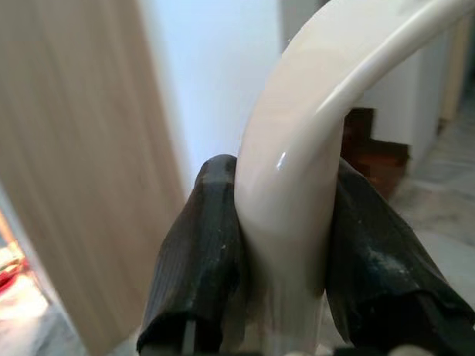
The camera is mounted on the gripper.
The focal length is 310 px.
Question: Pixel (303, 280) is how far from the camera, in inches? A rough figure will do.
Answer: 3 inches, roughly.

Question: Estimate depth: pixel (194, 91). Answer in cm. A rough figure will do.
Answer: Pixel (194, 91) sits about 80 centimeters away.

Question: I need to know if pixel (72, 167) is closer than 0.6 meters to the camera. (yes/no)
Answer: no

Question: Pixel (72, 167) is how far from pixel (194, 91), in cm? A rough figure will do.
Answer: My estimate is 37 centimeters.

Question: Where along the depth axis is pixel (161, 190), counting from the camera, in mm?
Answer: Estimated at 993 millimeters.

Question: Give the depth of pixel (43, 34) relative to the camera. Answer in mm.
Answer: Roughly 736 millimeters from the viewpoint.

